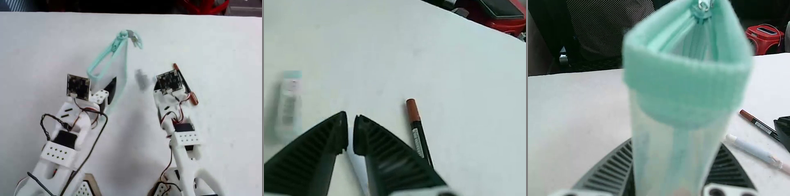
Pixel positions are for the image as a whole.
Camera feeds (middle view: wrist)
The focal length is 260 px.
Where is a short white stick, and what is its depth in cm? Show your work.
Position in the image: (289, 105)
Opposite edges: (277, 107), (300, 107)
Span in the image = 300 - 277 = 23 px
Actual span ~ 1.9 cm
Distance from the camera = focal length * actual span / span in the image = 260 * 1.9 / 23 = 21.5 cm
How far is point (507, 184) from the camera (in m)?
0.24
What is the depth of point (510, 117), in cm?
28.8
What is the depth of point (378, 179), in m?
0.09
